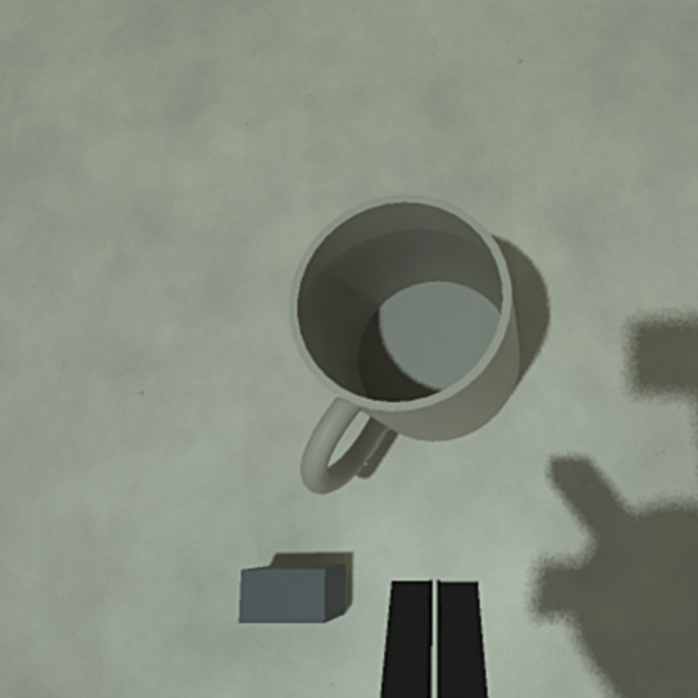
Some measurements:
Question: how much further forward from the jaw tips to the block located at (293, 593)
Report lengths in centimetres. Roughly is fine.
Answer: ~14 cm

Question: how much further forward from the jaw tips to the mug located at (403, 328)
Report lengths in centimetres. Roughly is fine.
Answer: ~22 cm

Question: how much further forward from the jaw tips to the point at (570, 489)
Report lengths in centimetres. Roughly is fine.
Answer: ~17 cm

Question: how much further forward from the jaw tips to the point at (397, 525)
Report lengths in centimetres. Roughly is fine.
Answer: ~17 cm

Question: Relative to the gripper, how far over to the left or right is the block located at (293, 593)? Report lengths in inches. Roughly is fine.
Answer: left 2 in

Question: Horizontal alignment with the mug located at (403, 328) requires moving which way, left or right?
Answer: left

